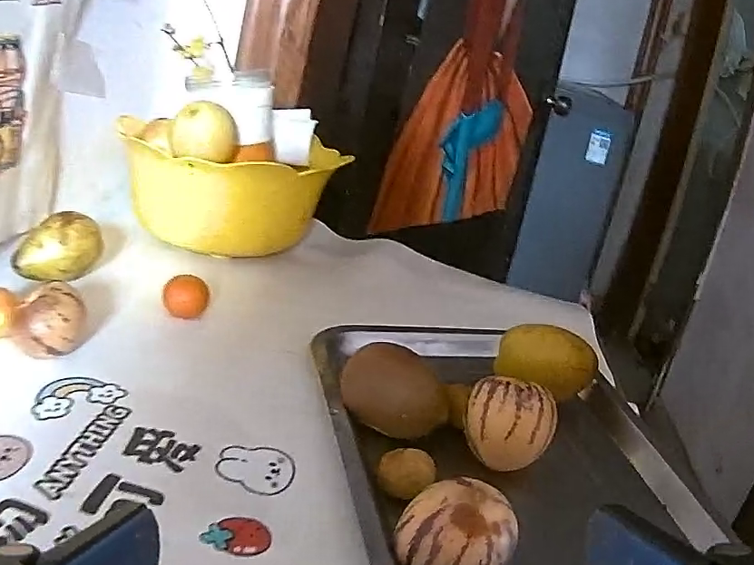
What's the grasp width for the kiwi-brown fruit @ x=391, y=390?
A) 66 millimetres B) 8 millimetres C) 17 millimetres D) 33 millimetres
A
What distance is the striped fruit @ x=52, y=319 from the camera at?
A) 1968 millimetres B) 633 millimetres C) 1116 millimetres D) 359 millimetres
D
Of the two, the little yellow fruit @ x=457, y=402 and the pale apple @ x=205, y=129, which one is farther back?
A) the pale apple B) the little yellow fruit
A
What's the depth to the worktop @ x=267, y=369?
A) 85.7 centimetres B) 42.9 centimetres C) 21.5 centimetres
B
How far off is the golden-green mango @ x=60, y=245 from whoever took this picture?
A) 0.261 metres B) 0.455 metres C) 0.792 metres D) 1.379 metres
B
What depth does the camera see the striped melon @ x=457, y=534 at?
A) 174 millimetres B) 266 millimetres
B
